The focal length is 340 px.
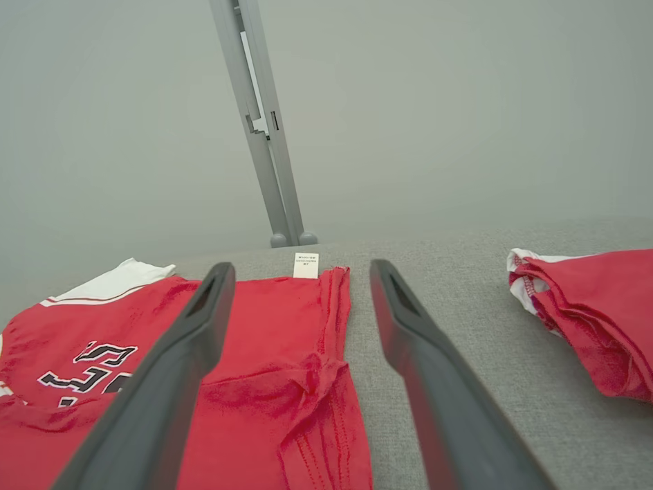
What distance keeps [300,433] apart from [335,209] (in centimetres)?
56.7

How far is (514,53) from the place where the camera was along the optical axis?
577 millimetres

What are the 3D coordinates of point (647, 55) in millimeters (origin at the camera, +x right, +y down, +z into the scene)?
(513, -304, 564)

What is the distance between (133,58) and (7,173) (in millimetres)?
480

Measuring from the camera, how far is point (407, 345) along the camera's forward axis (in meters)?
0.08

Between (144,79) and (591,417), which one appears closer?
(591,417)

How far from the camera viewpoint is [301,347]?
0.919ft

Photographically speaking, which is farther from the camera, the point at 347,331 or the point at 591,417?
the point at 347,331

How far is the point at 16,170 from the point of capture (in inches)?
29.42

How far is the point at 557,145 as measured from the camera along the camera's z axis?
645mm

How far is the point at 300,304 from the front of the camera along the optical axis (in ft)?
1.08

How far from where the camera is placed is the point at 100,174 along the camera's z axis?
0.74 metres

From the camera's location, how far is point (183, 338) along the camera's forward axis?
3.05 inches

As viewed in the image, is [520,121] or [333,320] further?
[520,121]

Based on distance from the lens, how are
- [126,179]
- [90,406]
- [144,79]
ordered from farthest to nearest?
[126,179], [144,79], [90,406]

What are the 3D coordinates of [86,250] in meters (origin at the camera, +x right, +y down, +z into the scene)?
(-0.652, 0.016, 0.855)

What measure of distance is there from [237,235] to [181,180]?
7.06 inches

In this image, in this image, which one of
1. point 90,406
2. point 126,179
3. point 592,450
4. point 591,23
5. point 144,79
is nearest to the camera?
point 592,450

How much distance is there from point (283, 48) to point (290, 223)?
347 millimetres

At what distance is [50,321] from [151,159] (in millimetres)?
468

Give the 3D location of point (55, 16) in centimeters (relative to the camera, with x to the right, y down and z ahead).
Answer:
(-52.1, -44.5, 58.2)

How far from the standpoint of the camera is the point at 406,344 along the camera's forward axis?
8.3cm

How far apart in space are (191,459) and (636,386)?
0.858ft
